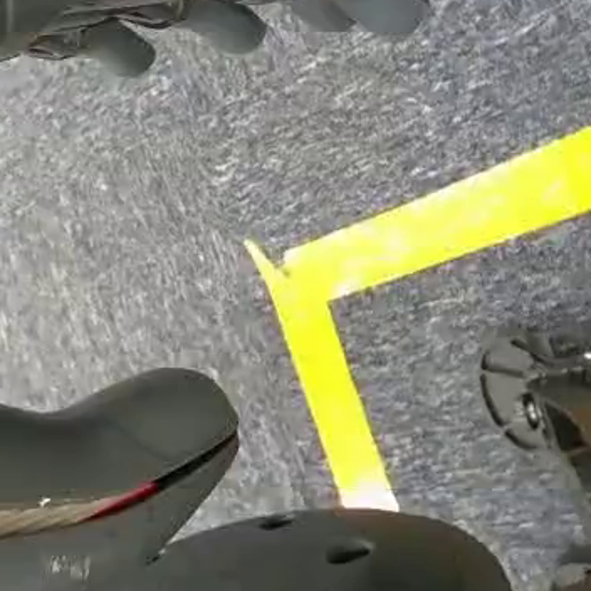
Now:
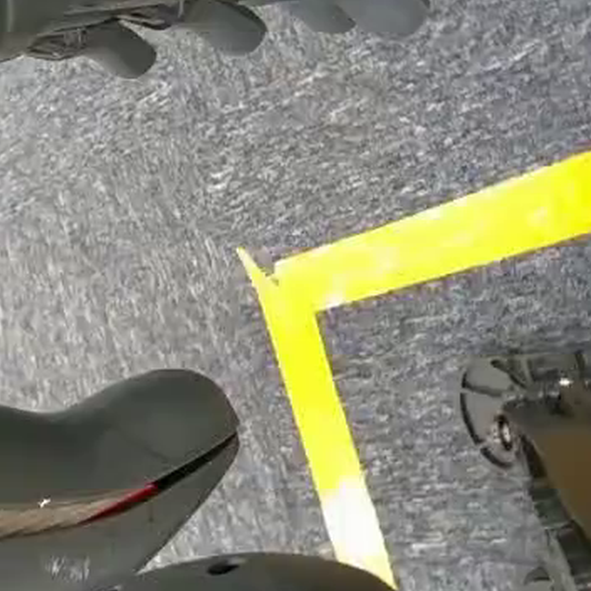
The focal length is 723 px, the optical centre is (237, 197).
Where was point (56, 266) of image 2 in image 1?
[59, 269]
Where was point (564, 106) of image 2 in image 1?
[575, 77]
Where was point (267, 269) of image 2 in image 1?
[276, 260]
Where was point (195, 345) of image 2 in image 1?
[205, 341]
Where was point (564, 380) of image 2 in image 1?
[589, 354]
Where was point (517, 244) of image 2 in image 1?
[533, 220]
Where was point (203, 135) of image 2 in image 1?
[206, 127]
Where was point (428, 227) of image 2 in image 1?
[441, 207]
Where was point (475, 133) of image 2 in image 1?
[485, 109]
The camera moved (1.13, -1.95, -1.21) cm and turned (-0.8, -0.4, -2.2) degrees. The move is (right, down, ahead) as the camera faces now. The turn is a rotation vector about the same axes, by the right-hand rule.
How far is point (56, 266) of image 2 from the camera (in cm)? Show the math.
In image 1: (59, 269)
Lens distortion: small
Without the rotation = (59, 269) rotated by (0.8, 0.4, 2.2) degrees = (62, 252)
Disparity in y = 252 - 266 = -14 px
Pixels from centre = 252 - 197 = 55 px
Depth = (focal length × move down - pixels from centre × move ahead) / disparity = (723 × (-1.95) - 55 × (-1.21)) / (-14) = (-1409.85 - (-66.55)) / (-14) = -1343.3 / (-14) = 96.0 cm
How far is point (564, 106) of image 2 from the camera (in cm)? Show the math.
In image 1: (575, 77)
Lens distortion: small
Without the rotation = (575, 77) rotated by (0.8, 0.4, 2.2) degrees = (587, 79)
Disparity in y = 79 - 106 = -27 px
Pixels from centre = 79 - 197 = -118 px
Depth = (focal length × move down - pixels from centre × move ahead) / disparity = (723 × (-1.95) - (-118) × (-1.21)) / (-27) = (-1409.85 - 142.78) / (-27) = -1552.63 / (-27) = 57.5 cm
